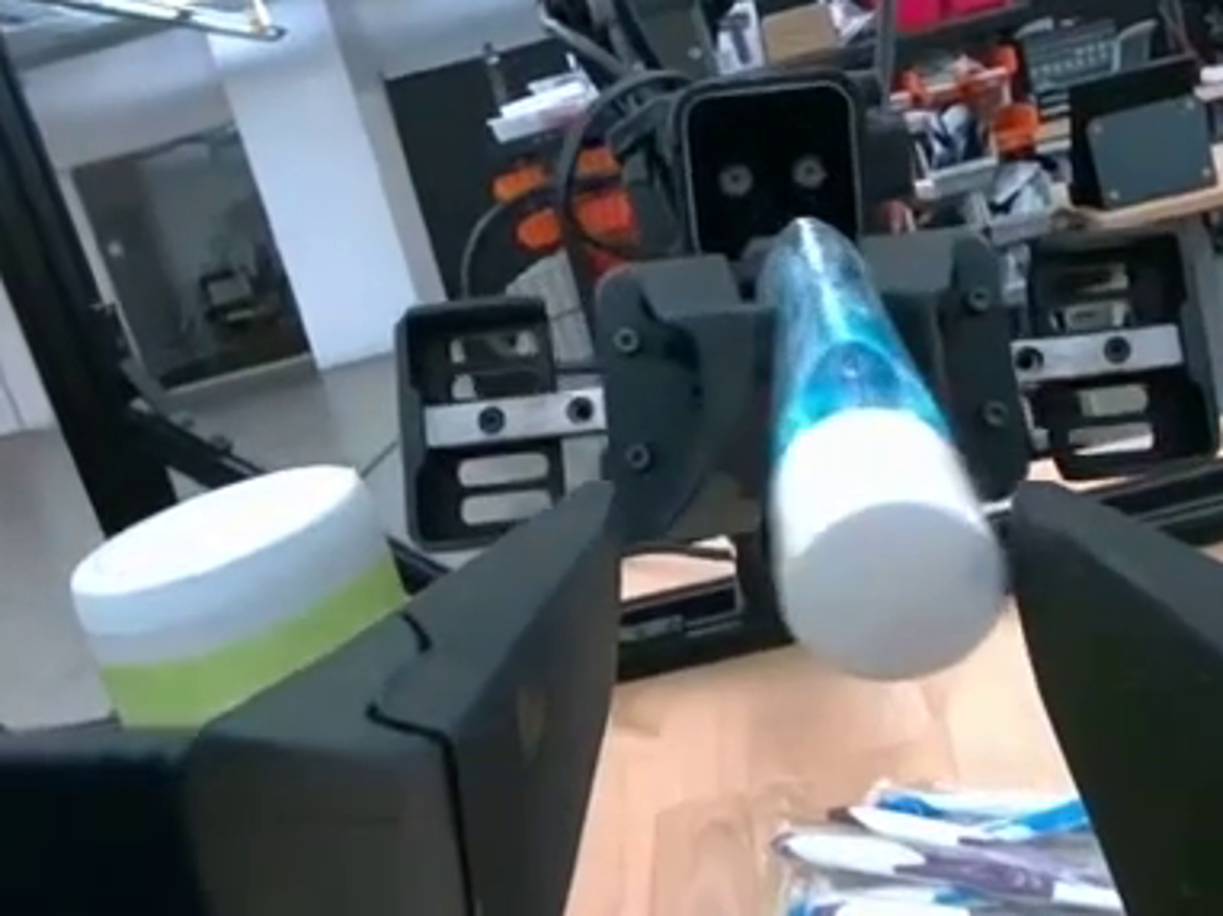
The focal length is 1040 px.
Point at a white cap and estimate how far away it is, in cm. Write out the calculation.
Position in the image: (891, 574)
Edges: (816, 423), (935, 671)
Span in pixels = sqrt((935 - 816)**2 + (671 - 423)**2) = 275 px
Real span ~ 2.8 cm
Depth = focal length * real span / span in pixels = 1040 * 2.8 / 275 = 10.6 cm
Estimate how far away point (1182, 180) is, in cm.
210.6
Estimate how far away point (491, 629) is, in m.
0.072
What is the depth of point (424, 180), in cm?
519.7
